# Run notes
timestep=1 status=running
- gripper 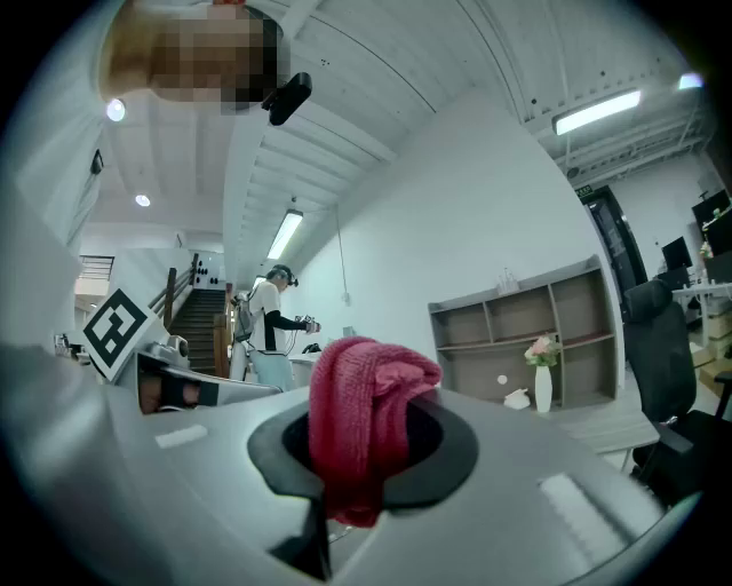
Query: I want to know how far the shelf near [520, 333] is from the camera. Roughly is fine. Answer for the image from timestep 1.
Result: about 0.7 metres
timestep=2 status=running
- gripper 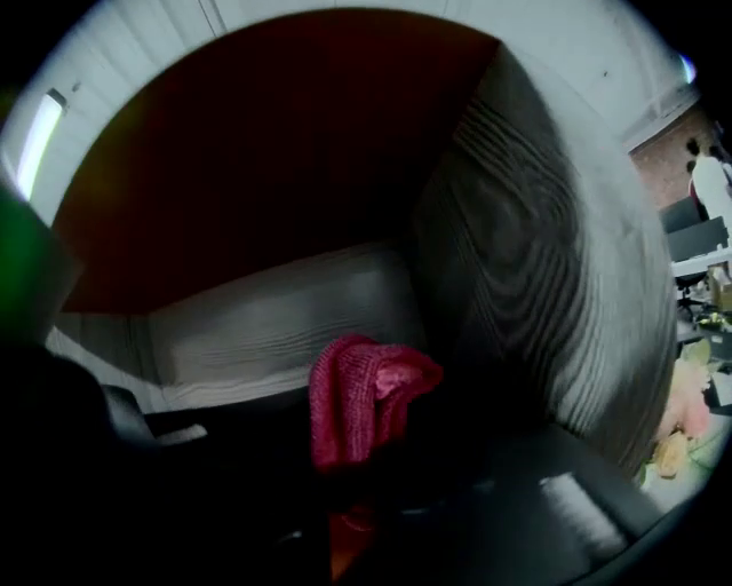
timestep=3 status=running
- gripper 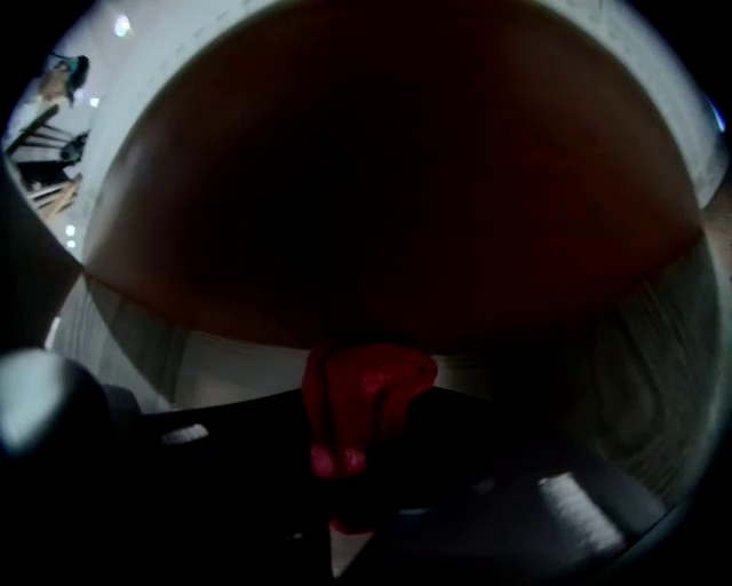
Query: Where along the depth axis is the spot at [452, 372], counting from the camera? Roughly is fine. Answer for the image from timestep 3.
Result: about 0.1 metres
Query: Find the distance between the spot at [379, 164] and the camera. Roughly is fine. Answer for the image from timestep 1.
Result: about 1.6 metres
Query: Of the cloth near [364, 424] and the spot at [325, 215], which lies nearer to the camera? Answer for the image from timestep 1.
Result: the cloth near [364, 424]
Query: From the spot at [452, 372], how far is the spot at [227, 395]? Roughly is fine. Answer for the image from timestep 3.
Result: about 0.2 metres
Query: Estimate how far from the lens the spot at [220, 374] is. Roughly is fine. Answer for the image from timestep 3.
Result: about 0.1 metres
